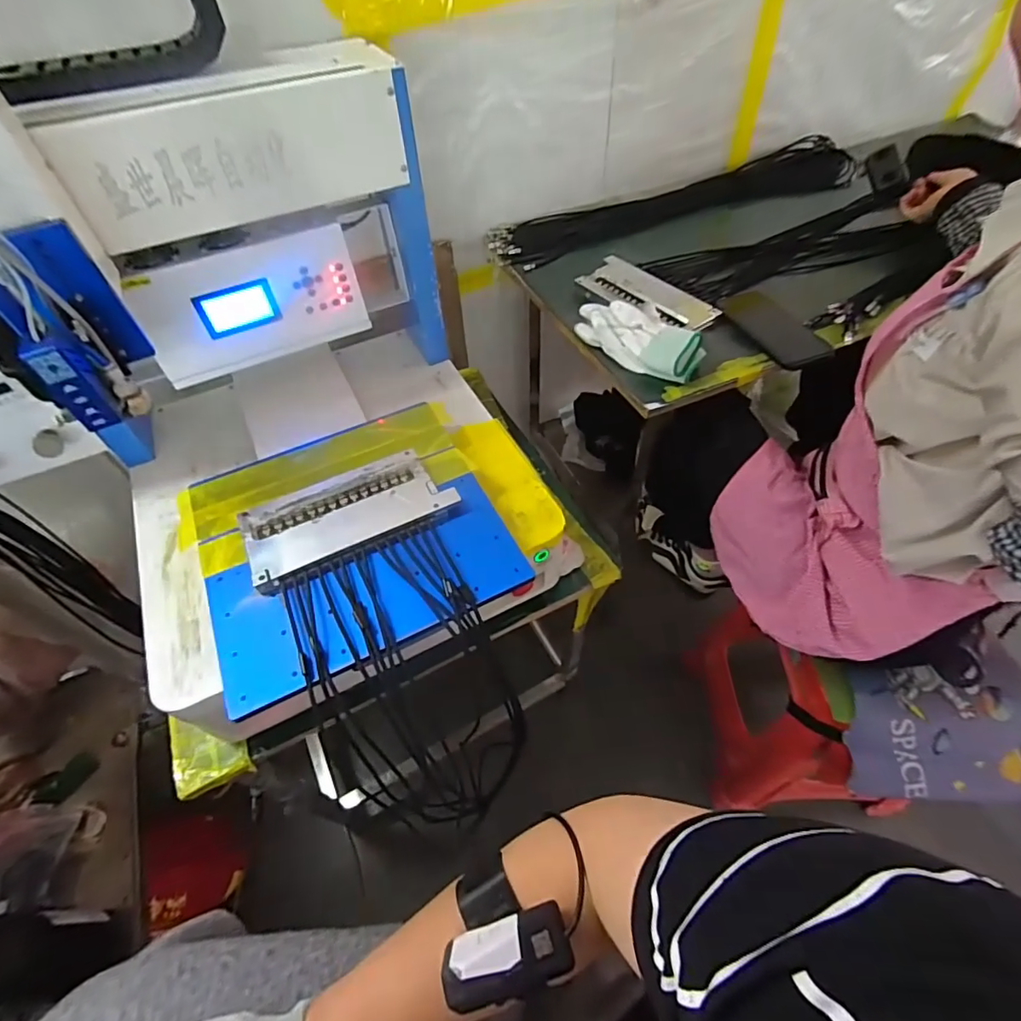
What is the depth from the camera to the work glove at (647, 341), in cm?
67.8
